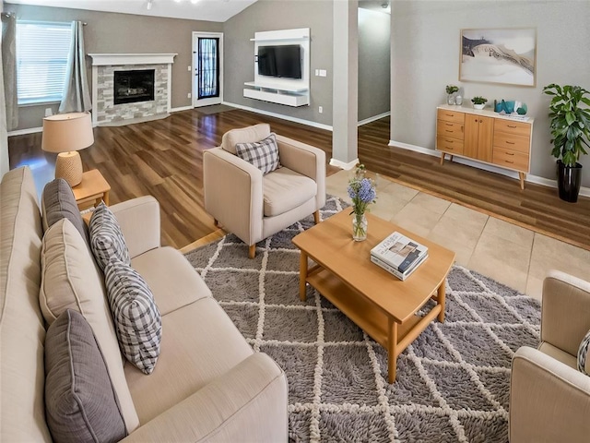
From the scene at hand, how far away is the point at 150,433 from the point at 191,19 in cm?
912

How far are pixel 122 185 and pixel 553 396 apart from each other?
14.3 feet

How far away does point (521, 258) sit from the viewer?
288 centimetres

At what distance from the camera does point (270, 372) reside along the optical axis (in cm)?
115

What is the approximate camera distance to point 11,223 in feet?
4.56

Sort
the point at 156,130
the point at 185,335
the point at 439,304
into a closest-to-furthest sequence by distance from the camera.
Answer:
the point at 185,335 → the point at 439,304 → the point at 156,130

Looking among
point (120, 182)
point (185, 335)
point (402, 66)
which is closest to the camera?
point (185, 335)

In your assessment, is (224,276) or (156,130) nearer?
(224,276)

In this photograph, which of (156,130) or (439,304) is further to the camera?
(156,130)

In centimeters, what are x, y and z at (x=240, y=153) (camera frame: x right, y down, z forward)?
(-46, -57, 304)

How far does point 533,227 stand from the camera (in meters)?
3.36

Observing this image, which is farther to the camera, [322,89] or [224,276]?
[322,89]

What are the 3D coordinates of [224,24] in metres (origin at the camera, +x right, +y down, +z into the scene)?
(-1.71, -4.77, 8.82)

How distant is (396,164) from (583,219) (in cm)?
219

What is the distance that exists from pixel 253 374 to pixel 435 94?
508cm

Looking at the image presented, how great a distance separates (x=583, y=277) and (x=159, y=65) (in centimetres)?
822

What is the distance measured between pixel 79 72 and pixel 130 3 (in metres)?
1.59

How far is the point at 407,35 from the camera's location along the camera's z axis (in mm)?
5230

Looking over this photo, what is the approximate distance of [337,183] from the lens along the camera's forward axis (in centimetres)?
443

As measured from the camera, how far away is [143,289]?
137 centimetres

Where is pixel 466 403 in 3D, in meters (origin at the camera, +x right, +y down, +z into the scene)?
(0.81, 0.86, 1.72)

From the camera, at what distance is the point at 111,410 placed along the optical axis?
0.90m

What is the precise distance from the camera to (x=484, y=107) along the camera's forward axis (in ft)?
15.3
